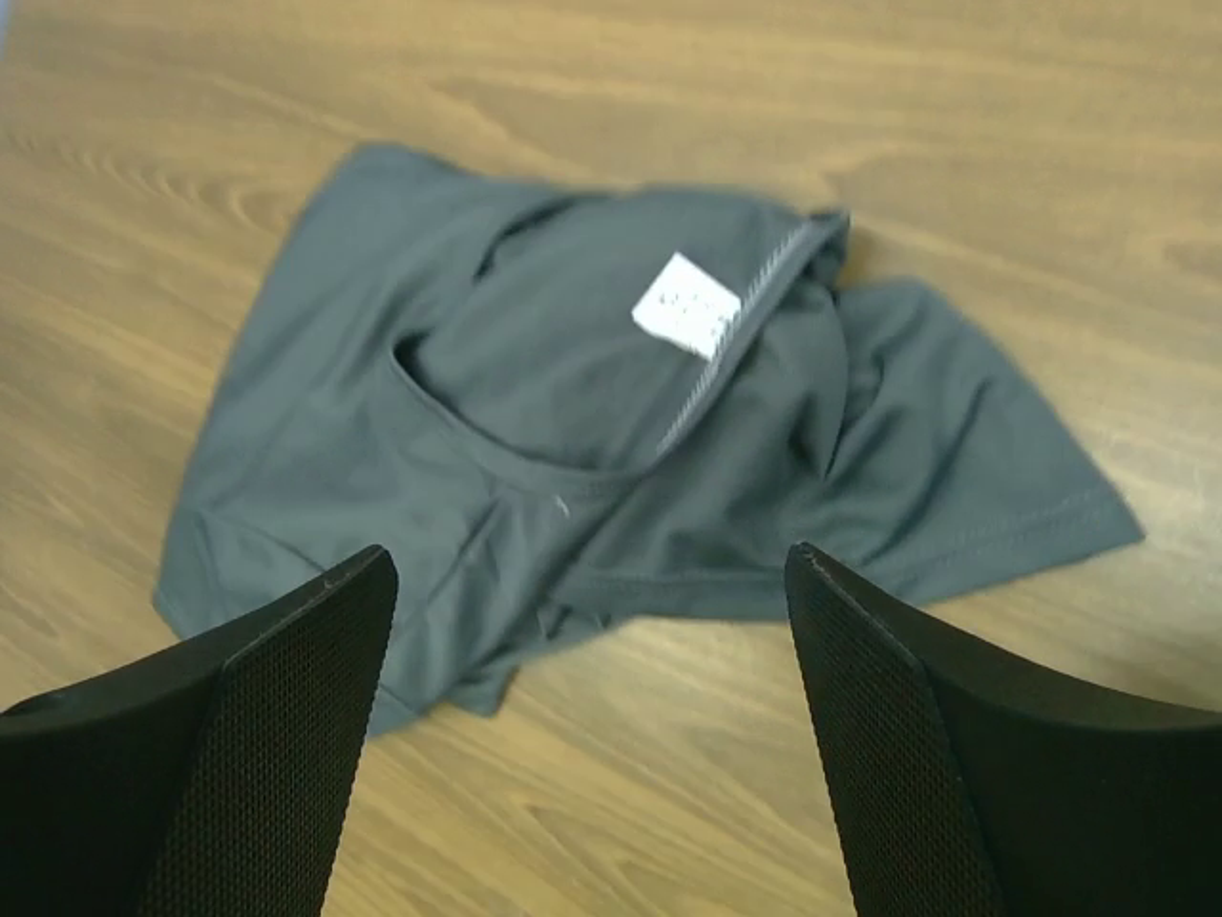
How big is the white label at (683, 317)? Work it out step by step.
True span ≈ 2.4 cm
Edges: (668, 339), (712, 279)
Span in pixels = √((712 − 668)² + (339 − 279)²) = 74 px
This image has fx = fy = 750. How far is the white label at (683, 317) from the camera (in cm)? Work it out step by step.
Distance from the camera = focal length × true span / span in pixels = 750 × 2.4 / 74 = 24.3 cm
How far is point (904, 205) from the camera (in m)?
0.259
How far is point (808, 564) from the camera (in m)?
0.136
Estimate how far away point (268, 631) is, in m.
0.100
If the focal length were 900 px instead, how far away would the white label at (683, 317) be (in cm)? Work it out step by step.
Distance from the camera = focal length × true span / span in pixels = 900 × 2.4 / 74 = 29.2 cm
